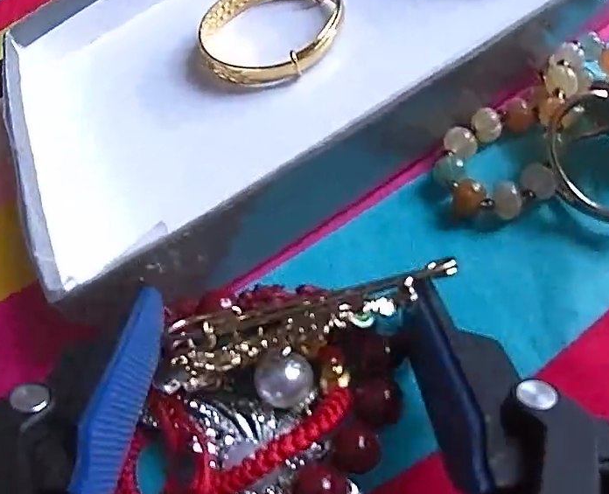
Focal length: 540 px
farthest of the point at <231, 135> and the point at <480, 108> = The point at <231, 135>
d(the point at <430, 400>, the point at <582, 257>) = 6.0 cm
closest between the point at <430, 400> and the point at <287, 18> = The point at <430, 400>
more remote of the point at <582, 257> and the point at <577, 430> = The point at <582, 257>
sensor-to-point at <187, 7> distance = 23.2 cm
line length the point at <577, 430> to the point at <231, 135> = 14.3 cm
